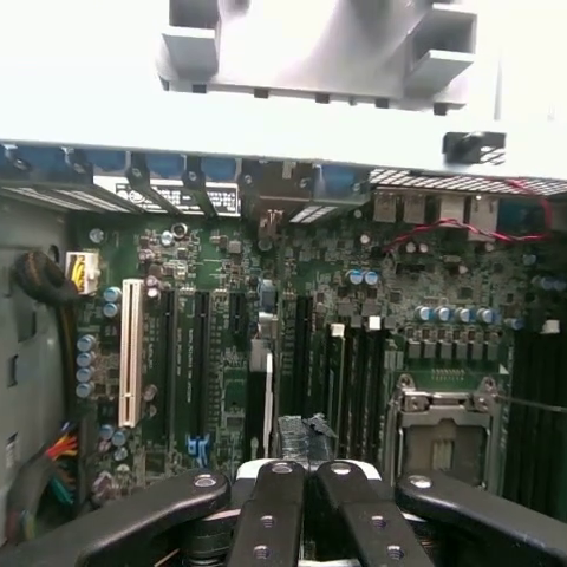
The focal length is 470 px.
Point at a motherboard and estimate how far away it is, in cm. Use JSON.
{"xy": [217, 331], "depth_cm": 28.4}
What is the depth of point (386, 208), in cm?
27.3
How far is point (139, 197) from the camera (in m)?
0.21
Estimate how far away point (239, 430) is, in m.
0.29
